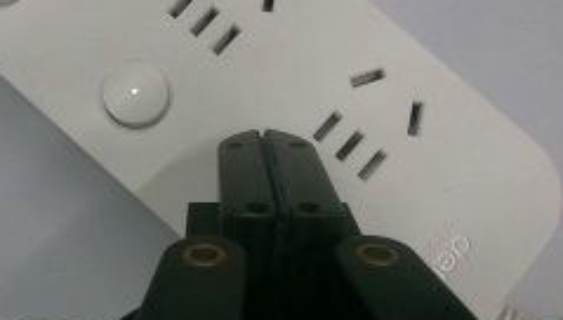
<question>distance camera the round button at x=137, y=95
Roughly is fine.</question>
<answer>111 millimetres.</answer>
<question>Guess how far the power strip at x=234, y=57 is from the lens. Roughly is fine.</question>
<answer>116 millimetres.</answer>
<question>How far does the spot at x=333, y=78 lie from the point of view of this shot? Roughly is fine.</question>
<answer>118 millimetres.</answer>
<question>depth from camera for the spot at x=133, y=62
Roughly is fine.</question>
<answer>113 millimetres.</answer>
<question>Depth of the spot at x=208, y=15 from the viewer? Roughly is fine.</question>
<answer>118 millimetres.</answer>
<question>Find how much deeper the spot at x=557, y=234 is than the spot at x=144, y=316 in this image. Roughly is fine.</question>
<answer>88 millimetres.</answer>
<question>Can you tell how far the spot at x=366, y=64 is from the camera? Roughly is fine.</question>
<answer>119 millimetres.</answer>
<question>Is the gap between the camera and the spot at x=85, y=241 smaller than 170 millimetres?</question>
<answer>Yes.</answer>
